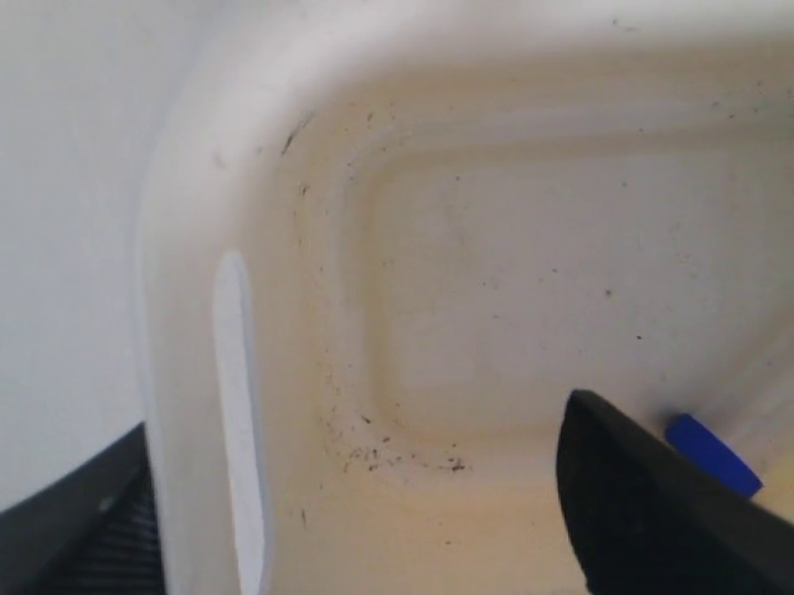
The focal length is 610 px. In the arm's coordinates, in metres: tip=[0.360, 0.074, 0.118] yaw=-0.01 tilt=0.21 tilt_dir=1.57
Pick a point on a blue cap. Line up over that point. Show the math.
Blue cap: pixel (687, 434)
Spot straight below the gripper: (389, 311)
Offset right in the picture ≈ 0.107 m
Offset up in the picture ≈ -0.038 m
Picture right, in the arm's axes = (cos(yaw), sin(yaw)) = (cos(-0.01), sin(-0.01)) = (1.000, -0.010)
Picture up, in the arm's axes = (-sin(yaw), cos(yaw)) = (0.010, 1.000)
Move = offset right × picture right + offset up × picture up = 0.107 × (1.000, -0.010) + (-0.038) × (0.010, 1.000) = (0.107, -0.039) m
New position = tip + move = (0.360, 0.074) + (0.107, -0.039) = (0.467, 0.035) m
Length of the move = √(0.107² + (-0.039)²) = 0.114 m
Lined up before moving (within 0.02 m)? 0.114 ≥ 0.02, so no
